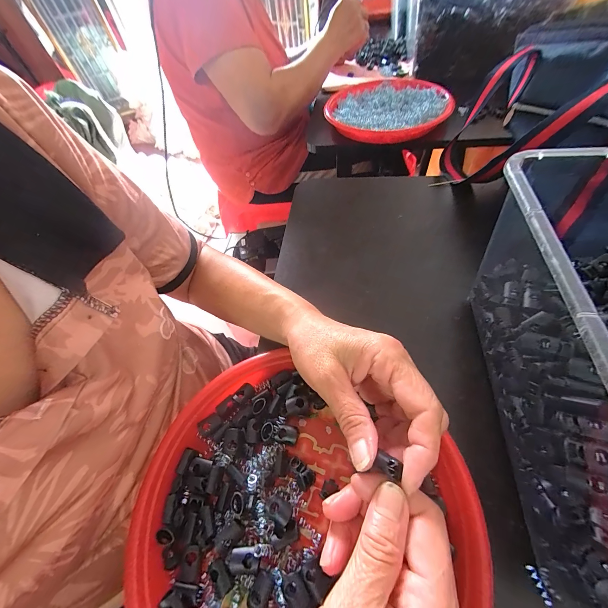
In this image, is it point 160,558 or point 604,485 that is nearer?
point 604,485

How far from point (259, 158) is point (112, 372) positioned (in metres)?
0.719

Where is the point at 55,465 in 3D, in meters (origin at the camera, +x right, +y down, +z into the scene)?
(-0.162, 0.105, 0.181)

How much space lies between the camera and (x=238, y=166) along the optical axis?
789 millimetres

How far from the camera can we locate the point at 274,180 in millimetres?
818

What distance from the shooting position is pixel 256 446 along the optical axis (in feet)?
0.775

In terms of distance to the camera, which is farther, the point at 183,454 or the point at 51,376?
the point at 183,454

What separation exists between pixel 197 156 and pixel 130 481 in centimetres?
243.5

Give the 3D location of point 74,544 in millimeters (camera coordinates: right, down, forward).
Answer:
(-158, 166, 192)

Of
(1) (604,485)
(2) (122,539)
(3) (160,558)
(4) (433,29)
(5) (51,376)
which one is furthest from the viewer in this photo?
(4) (433,29)

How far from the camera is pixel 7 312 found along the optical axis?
0.540ft

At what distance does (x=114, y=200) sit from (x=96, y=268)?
60 mm

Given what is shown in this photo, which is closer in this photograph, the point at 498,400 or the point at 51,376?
the point at 51,376

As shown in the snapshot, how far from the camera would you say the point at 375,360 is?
17.2 cm

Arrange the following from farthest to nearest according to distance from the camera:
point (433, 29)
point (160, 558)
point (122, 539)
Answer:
point (433, 29)
point (122, 539)
point (160, 558)

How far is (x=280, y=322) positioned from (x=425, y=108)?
21.13 inches

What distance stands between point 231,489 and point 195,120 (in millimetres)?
844

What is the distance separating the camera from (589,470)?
15.1 centimetres

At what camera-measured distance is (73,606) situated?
0.736 feet

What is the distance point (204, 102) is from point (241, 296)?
0.633 metres

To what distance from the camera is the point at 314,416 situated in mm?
253

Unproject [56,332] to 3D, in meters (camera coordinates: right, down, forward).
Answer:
(-0.152, 0.018, 0.171)

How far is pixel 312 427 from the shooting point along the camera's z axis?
24.8cm
